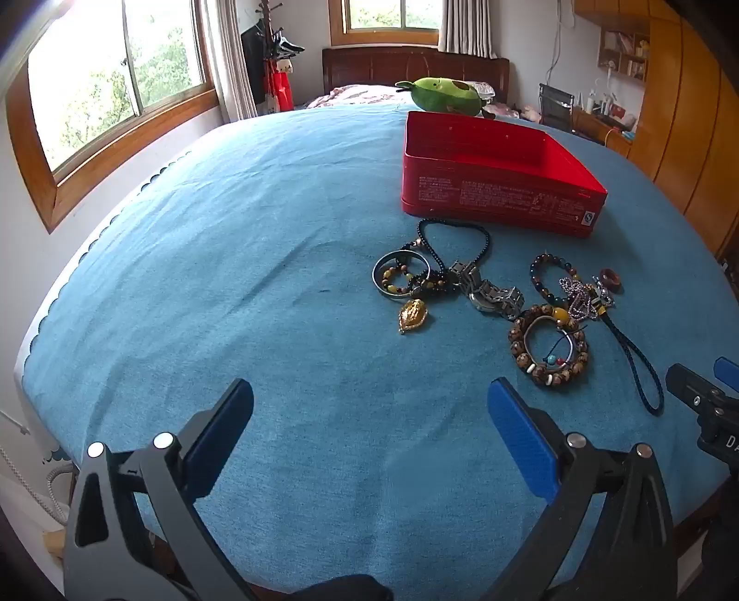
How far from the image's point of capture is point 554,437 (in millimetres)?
65

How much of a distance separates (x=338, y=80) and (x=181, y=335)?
2950 millimetres

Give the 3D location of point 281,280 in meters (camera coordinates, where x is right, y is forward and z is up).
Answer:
(-0.079, 0.245, 0.021)

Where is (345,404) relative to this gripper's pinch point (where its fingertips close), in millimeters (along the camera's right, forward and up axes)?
(-16, 44, -30)

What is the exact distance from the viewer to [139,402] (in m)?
0.168

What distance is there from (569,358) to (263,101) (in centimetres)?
264.1

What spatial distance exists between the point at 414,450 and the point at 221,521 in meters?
0.134

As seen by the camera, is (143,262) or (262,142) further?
(262,142)

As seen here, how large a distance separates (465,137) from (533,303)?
1.112 feet

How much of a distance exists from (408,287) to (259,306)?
12.6 centimetres

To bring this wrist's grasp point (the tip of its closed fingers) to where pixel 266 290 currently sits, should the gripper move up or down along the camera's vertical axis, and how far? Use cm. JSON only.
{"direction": "up", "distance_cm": 4.7}

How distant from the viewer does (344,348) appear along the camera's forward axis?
0.200 metres

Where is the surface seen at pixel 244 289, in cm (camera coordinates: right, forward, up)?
(-11.4, 24.0, 1.4)

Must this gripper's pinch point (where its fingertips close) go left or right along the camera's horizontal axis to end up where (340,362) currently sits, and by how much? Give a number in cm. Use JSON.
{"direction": "left", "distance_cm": 2.0}

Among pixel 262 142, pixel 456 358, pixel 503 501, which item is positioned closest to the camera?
pixel 503 501

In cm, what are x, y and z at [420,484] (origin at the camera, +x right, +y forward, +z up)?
(2.9, 14.0, -10.5)

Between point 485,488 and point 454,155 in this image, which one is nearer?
point 485,488

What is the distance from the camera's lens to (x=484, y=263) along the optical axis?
250 mm

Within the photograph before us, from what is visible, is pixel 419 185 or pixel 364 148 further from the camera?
pixel 364 148

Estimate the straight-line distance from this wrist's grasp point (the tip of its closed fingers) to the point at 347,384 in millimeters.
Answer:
57

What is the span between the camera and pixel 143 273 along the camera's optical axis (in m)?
0.263

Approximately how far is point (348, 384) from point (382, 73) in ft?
9.661

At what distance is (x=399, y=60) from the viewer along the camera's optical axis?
1.938m

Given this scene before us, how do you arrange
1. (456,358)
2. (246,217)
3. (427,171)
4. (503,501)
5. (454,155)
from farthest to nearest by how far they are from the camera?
(454,155) → (246,217) → (427,171) → (456,358) → (503,501)

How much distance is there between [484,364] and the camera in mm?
187

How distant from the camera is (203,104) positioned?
4.273 ft

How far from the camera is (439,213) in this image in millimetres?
292
